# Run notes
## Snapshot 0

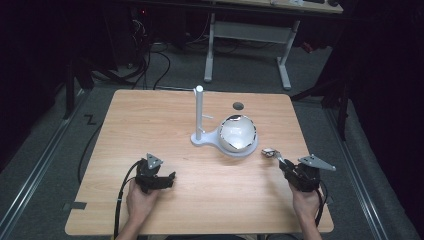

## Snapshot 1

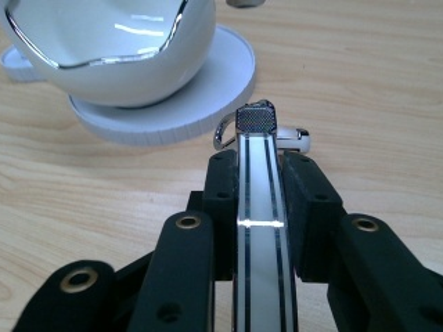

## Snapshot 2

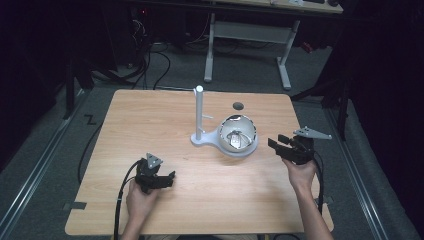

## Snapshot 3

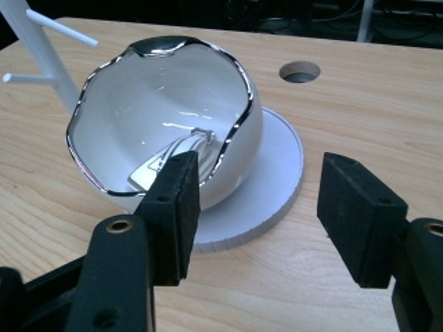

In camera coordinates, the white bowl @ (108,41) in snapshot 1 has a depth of 258 millimeters.
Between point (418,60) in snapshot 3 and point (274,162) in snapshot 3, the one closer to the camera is point (274,162) in snapshot 3.
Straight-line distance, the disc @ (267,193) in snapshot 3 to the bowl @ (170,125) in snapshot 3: 103 millimeters.
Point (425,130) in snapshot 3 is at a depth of 268 millimeters.
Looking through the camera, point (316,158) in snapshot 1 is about 210 millimeters away.
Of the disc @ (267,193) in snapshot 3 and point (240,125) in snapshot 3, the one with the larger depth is the disc @ (267,193) in snapshot 3.
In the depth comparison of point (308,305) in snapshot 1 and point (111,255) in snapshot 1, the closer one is point (308,305) in snapshot 1.
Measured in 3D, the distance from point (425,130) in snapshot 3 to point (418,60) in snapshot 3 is 123 millimeters.
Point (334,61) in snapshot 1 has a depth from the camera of 279 millimeters.
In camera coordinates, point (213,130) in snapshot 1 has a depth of 236 millimeters.
